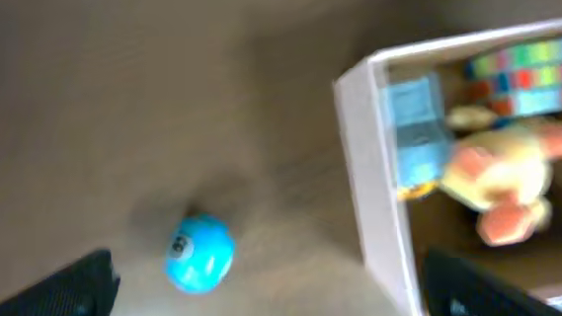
depth at pixel (209, 40): 30cm
farther from lens, pixel (355, 102) or pixel (170, 121): Pixel (170, 121)
pixel (494, 18) depth (from camera): 31cm
depth of pixel (245, 127): 31cm
distance between pixel (209, 40) and pixel (170, 121): 9cm
sensor-to-pixel (21, 217) distance: 30cm
